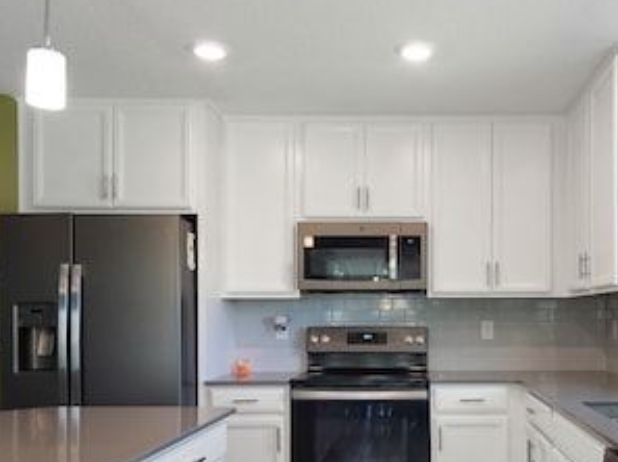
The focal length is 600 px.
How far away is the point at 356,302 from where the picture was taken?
3.71 meters

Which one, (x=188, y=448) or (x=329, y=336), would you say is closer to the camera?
(x=188, y=448)

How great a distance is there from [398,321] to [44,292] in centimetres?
194

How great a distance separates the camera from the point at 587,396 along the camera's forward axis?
7.65ft

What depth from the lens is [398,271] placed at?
11.0 ft

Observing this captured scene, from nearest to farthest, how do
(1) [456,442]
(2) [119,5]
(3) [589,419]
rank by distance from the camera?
1. (3) [589,419]
2. (2) [119,5]
3. (1) [456,442]

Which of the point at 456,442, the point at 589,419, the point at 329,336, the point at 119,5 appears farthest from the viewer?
the point at 329,336

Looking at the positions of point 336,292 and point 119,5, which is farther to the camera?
point 336,292

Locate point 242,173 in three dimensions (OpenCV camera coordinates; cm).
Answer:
(-36, -31, 366)

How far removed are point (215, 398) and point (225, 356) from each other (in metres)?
0.40

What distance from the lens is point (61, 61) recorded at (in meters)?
1.92

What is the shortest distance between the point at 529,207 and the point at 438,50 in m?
1.21

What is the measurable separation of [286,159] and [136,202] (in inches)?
33.9

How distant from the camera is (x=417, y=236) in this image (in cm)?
337

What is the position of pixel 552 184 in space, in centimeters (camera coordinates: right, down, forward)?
(143, -27, 337)

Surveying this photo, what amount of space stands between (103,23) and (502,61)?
168 cm

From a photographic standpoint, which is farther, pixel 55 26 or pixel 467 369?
pixel 467 369

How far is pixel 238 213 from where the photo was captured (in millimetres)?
3629

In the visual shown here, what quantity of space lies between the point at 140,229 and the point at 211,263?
46 centimetres

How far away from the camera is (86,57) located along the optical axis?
2.98m

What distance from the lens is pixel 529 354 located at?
3547mm

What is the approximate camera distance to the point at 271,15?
96.4 inches

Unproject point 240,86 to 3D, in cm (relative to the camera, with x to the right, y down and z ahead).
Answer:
(-32, -71, 322)
